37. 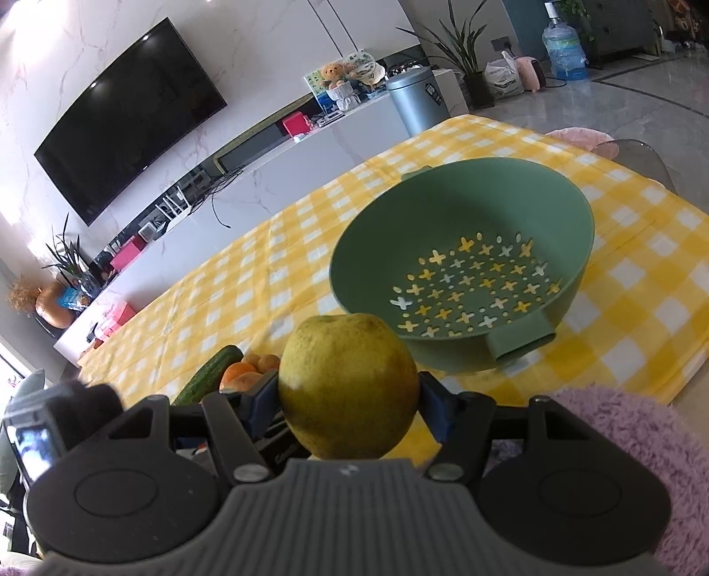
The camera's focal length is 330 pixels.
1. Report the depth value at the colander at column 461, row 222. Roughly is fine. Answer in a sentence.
The depth at the colander at column 461, row 222 is 1 foot.
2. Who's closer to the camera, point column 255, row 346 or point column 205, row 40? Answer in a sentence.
Of point column 255, row 346 and point column 205, row 40, the lower depth value goes to point column 255, row 346.
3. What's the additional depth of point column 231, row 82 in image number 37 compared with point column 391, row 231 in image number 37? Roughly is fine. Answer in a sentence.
The depth gap between point column 391, row 231 in image number 37 and the farther point column 231, row 82 in image number 37 is 4 feet.
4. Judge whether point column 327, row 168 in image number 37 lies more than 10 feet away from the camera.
No
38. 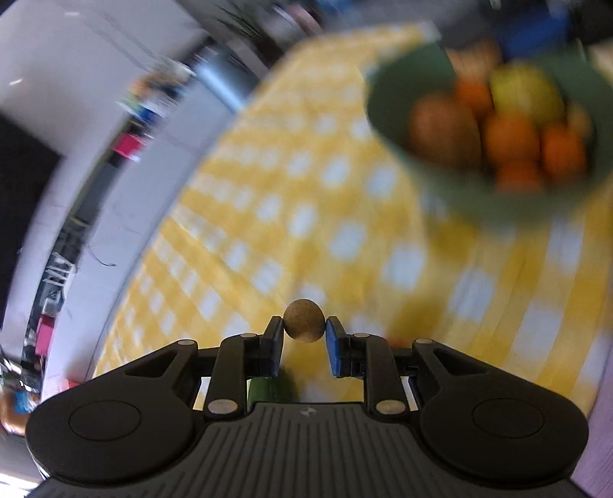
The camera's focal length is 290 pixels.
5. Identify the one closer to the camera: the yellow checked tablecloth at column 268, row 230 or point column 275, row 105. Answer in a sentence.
Of the yellow checked tablecloth at column 268, row 230 and point column 275, row 105, the shallower in depth is the yellow checked tablecloth at column 268, row 230.
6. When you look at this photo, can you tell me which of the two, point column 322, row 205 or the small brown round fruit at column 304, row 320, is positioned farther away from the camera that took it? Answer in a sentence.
In terms of distance to the camera, between point column 322, row 205 and the small brown round fruit at column 304, row 320 the larger belongs to point column 322, row 205.
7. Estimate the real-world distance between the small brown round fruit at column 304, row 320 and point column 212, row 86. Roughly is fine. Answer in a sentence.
Point column 212, row 86 lies at a distance from the small brown round fruit at column 304, row 320 of about 5 feet.
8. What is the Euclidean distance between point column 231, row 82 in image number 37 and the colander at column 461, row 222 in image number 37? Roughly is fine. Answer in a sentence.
The distance separating point column 231, row 82 in image number 37 and the colander at column 461, row 222 in image number 37 is roughly 6 feet.
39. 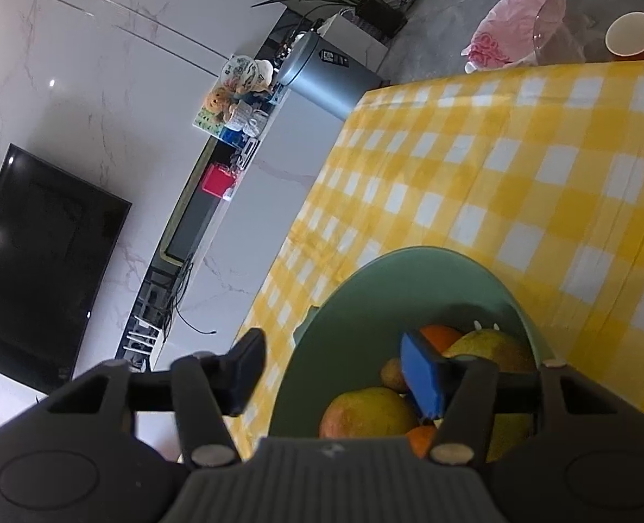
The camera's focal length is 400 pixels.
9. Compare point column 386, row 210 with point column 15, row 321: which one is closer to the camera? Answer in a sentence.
The nearer to the camera, of point column 386, row 210 and point column 15, row 321, is point column 386, row 210.
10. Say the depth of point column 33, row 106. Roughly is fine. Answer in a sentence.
The image puts point column 33, row 106 at a depth of 5 feet.
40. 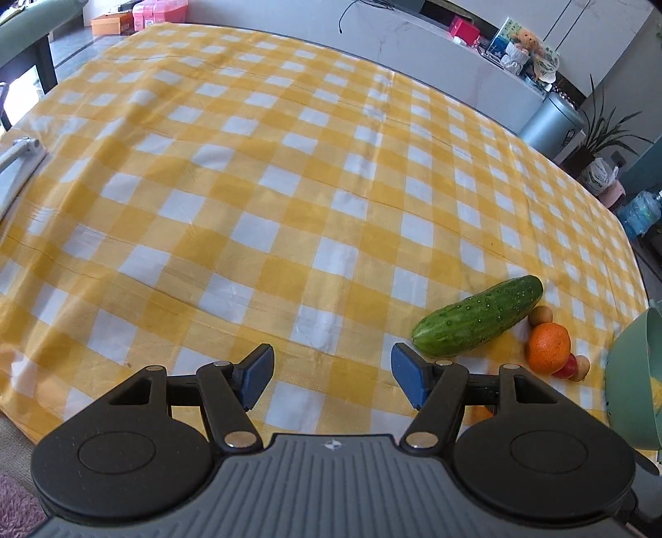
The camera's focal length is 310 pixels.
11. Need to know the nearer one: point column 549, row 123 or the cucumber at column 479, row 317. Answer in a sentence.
Of point column 549, row 123 and the cucumber at column 479, row 317, the camera is closer to the cucumber at column 479, row 317.
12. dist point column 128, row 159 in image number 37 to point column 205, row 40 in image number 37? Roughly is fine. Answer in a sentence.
The direct distance between point column 128, row 159 in image number 37 and point column 205, row 40 in image number 37 works out to 3 feet.
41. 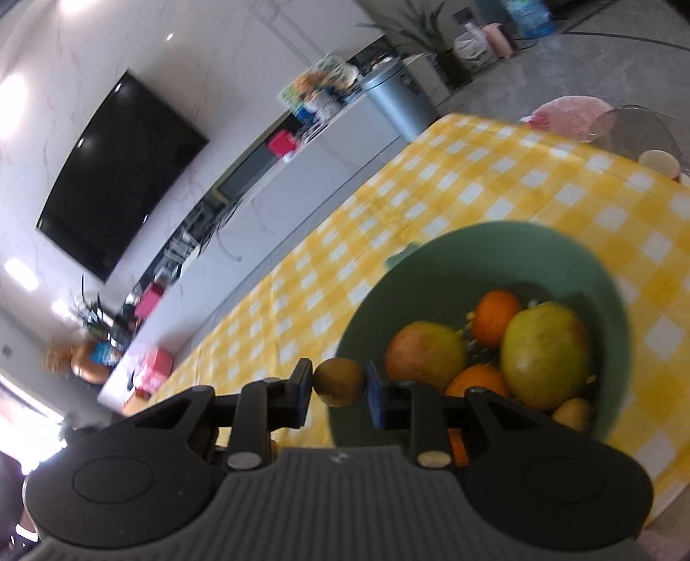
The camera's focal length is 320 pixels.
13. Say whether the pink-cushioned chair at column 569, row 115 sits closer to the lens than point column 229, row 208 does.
Yes
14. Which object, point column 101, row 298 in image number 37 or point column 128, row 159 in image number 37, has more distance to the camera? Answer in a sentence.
Comparing point column 128, row 159 in image number 37 and point column 101, row 298 in image number 37, the more distant object is point column 101, row 298 in image number 37.
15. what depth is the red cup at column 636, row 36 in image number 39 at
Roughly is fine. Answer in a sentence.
In camera coordinates, the red cup at column 636, row 36 in image number 39 has a depth of 1 foot.
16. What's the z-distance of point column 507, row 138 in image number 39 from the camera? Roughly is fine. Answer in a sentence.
The distance from the camera to point column 507, row 138 in image number 39 is 1 foot.
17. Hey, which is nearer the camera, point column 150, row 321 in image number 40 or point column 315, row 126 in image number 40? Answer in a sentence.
Of point column 150, row 321 in image number 40 and point column 315, row 126 in image number 40, the lower depth value goes to point column 150, row 321 in image number 40.
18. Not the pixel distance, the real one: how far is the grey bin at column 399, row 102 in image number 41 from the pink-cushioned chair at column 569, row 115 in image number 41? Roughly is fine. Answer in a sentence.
The vector from the grey bin at column 399, row 102 in image number 41 to the pink-cushioned chair at column 569, row 115 in image number 41 has a length of 3 feet.
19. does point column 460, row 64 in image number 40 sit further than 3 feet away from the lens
Yes
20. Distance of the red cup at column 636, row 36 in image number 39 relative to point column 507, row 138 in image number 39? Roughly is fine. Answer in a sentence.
The 3D distance between point column 507, row 138 in image number 39 and the red cup at column 636, row 36 in image number 39 comes to 1 foot.
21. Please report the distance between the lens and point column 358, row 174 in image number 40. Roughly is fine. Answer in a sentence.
Relative to the camera, point column 358, row 174 in image number 40 sits at a depth of 1 foot.
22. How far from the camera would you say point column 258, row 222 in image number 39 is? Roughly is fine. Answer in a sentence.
Point column 258, row 222 in image number 39 is at a depth of 6 feet.
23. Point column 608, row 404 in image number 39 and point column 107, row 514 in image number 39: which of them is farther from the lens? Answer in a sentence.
Between point column 107, row 514 in image number 39 and point column 608, row 404 in image number 39, the one that lies farther from the camera is point column 608, row 404 in image number 39.
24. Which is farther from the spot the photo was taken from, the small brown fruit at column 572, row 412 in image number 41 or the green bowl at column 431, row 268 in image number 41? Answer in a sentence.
Of the small brown fruit at column 572, row 412 in image number 41 and the green bowl at column 431, row 268 in image number 41, the camera is farther from the green bowl.
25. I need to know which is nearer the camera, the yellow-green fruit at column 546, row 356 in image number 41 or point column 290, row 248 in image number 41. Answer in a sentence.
In the depth comparison of the yellow-green fruit at column 546, row 356 in image number 41 and point column 290, row 248 in image number 41, the closer one is the yellow-green fruit at column 546, row 356 in image number 41.
